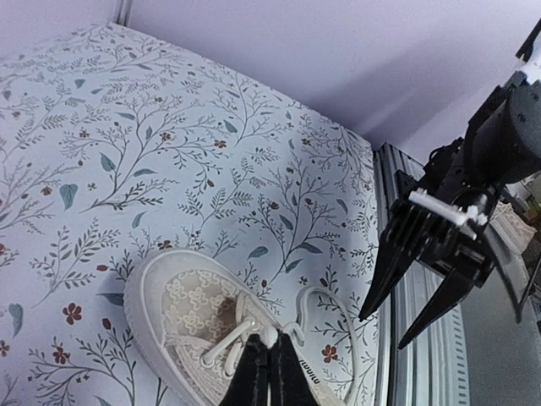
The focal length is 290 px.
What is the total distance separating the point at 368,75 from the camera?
55.9cm

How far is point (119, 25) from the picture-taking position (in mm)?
544

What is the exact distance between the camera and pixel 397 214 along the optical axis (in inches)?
5.73

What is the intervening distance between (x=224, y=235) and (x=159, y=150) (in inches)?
5.34

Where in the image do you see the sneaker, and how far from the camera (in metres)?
(182, 309), 0.176 metres

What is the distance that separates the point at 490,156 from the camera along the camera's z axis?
0.171 meters

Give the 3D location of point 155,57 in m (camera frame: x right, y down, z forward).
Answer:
(-0.218, -0.275, 0.489)

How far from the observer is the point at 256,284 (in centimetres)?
26.6

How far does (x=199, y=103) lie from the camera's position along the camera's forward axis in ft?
1.424

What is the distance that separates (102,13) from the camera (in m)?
0.515

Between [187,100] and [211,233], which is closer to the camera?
[211,233]

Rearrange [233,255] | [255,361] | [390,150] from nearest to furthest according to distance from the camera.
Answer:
[255,361] < [233,255] < [390,150]

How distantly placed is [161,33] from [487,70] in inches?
30.23

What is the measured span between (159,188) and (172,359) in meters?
0.190

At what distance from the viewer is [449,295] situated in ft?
0.569

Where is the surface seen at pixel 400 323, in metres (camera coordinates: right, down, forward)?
(0.158, 0.149, 0.298)

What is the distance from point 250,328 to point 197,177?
0.652ft

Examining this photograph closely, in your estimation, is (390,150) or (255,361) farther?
(390,150)
